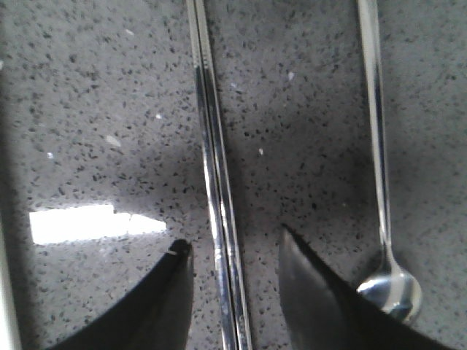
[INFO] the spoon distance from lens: 0.18m
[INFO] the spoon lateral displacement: Right: 0.08m
